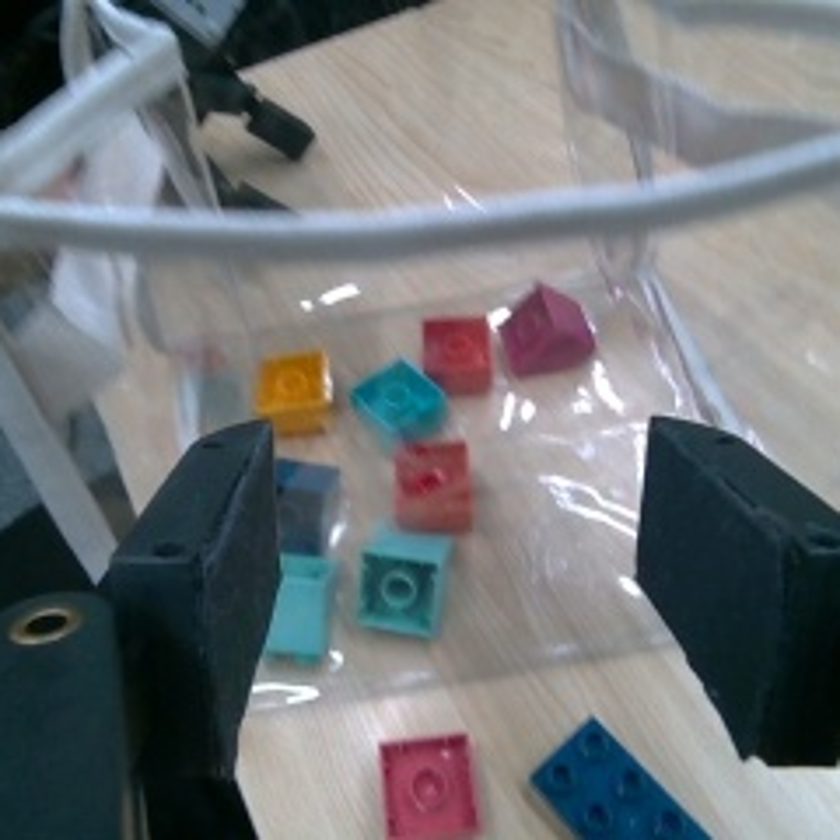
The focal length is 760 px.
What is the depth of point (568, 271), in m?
0.409
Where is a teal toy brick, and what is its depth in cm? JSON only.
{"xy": [407, 558], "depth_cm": 28.5}
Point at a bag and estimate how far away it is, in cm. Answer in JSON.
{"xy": [799, 236], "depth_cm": 41.0}
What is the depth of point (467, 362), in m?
0.357
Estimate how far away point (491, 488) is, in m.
0.334
